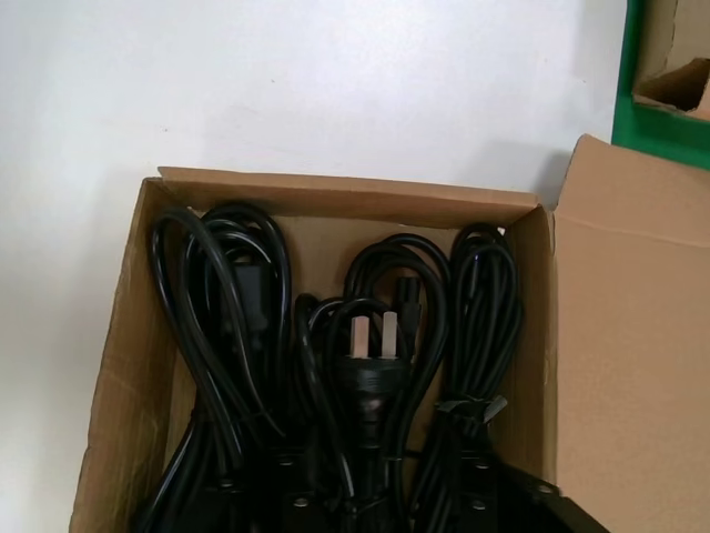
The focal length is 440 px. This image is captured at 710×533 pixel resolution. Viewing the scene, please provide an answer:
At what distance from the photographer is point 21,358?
0.745 ft

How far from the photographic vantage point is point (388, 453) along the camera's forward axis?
191mm

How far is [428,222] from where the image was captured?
0.234 meters

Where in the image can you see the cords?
(366, 379)

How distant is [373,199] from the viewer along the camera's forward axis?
207 millimetres

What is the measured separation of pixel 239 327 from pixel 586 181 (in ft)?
0.639

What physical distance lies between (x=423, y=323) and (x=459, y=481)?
11.4 centimetres

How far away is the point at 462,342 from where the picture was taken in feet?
0.724

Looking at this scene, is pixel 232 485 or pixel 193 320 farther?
pixel 193 320

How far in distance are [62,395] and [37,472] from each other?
0.130ft

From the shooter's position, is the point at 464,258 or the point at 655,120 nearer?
the point at 464,258

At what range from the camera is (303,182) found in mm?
198

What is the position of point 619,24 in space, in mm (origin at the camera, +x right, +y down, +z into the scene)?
(168, -157, 276)

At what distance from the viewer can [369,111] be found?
255 millimetres

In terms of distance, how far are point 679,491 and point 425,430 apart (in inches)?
6.03

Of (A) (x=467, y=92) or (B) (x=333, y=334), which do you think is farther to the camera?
(A) (x=467, y=92)

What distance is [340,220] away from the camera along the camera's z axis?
23.8 cm

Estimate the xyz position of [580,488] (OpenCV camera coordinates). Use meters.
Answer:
(0.120, 0.118, 0.232)
